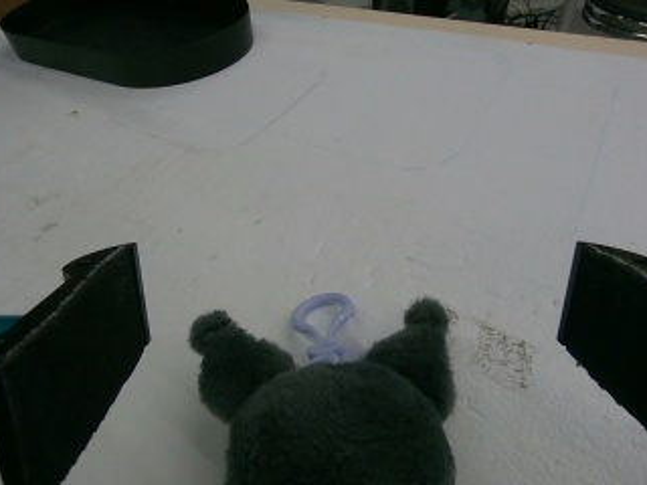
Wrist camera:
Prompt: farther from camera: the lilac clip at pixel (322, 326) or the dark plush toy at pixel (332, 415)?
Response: lilac clip

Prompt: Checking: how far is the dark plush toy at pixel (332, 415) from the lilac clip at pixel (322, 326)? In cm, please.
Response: 7.9

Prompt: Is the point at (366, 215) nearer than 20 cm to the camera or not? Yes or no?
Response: no

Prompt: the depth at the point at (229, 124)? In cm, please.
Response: 31.8

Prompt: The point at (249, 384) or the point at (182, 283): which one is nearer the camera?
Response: point at (249, 384)

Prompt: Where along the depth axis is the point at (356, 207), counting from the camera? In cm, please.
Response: 24.5

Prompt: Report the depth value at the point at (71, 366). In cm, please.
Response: 6.4

